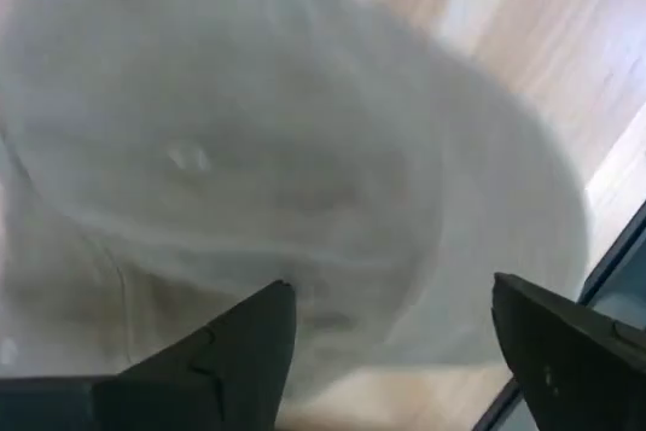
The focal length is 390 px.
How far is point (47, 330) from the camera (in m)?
0.156
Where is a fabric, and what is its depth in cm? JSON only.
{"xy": [251, 141], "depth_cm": 15.4}
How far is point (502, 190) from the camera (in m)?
0.199
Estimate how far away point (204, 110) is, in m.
0.144
